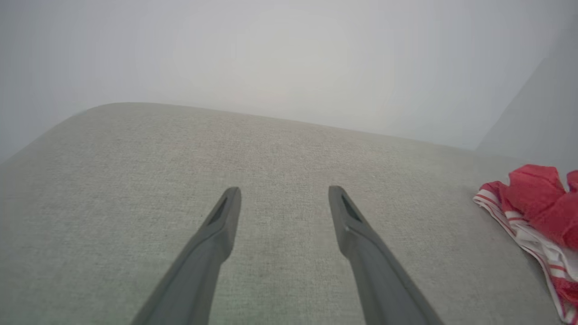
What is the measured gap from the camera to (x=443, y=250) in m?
0.209

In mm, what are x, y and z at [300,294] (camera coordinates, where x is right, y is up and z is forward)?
(9, -91, 160)

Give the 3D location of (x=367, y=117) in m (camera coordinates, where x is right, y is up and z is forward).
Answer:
(0.203, 0.138, 0.570)

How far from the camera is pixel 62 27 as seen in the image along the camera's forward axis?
41.2 cm

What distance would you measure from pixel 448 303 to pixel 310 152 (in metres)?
0.205

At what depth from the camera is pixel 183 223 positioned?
186 millimetres

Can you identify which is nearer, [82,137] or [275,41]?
[82,137]

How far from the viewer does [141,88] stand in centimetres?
49.5

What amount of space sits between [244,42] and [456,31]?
17.97 inches

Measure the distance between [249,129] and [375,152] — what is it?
187mm

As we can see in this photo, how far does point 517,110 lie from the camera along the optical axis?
0.589 meters

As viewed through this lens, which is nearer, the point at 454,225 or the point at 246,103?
the point at 454,225

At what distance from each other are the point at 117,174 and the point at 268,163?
6.09 inches

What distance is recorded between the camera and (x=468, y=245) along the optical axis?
0.219 m

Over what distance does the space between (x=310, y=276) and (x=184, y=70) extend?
496 mm

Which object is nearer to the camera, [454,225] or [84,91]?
[454,225]

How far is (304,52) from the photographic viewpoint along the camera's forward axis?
47.2cm

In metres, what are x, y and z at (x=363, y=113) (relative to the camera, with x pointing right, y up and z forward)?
(0.191, 0.146, 0.562)

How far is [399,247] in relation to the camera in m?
0.202

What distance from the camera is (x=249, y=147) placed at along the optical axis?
0.931 feet

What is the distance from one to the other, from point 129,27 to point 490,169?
72.1 cm
